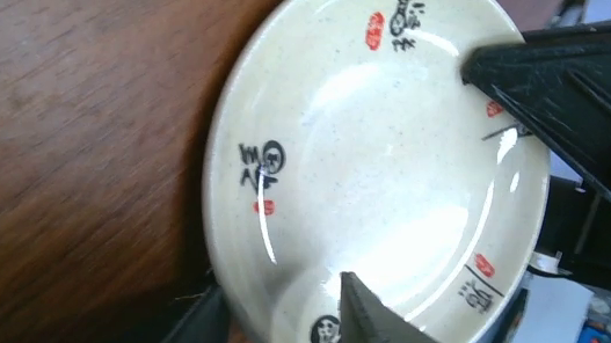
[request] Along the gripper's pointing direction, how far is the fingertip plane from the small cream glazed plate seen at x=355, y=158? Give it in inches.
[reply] 1.8 inches
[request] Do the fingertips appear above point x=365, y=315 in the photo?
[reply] yes
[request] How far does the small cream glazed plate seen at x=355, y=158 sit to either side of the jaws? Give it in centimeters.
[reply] 2.6 centimeters right
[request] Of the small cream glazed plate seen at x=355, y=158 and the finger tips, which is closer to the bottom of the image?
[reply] the finger tips
